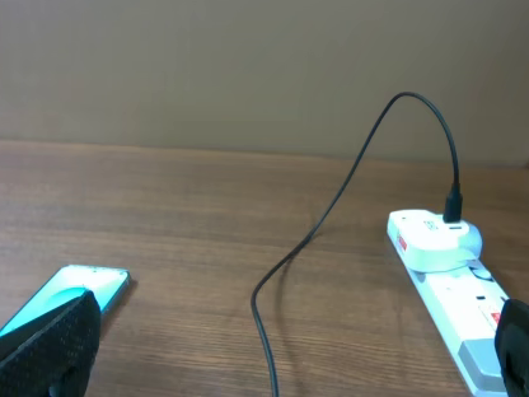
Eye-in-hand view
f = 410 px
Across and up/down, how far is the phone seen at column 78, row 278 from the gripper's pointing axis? 19.8 centimeters left and 17.0 centimeters down.
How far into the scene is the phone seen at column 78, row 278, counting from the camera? Roughly 36.5 centimeters.
